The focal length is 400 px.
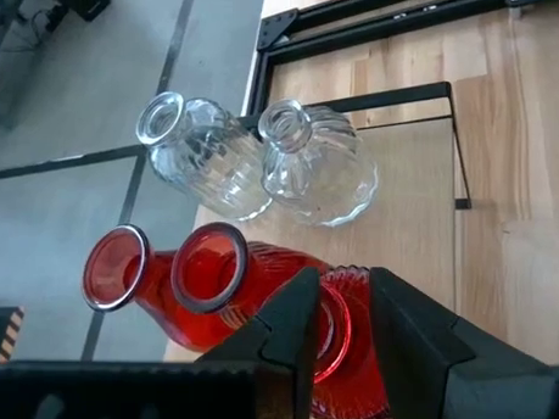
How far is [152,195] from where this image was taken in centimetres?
198.9

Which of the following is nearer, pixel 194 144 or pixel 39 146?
pixel 194 144

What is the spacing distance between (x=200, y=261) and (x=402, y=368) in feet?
0.34

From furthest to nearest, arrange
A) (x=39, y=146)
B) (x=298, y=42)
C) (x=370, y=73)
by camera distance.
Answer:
(x=39, y=146), (x=298, y=42), (x=370, y=73)

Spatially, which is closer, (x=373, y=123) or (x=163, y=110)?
(x=163, y=110)

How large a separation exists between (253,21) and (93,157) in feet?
3.96

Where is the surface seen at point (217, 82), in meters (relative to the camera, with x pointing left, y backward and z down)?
(0.319, -2.108, -0.666)

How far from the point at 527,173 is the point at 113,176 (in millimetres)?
2187

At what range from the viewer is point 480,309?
0.33 metres

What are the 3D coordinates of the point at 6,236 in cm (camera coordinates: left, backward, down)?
(163.8, -250.5, 16.7)

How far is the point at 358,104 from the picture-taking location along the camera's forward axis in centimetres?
24.6

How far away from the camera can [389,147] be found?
26.2 cm

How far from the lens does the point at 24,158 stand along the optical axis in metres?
2.78

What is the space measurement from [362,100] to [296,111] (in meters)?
0.06

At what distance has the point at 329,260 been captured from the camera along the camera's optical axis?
9.91 inches

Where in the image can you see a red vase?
[350, 374]

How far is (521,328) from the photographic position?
0.31 meters

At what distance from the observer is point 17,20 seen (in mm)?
3367
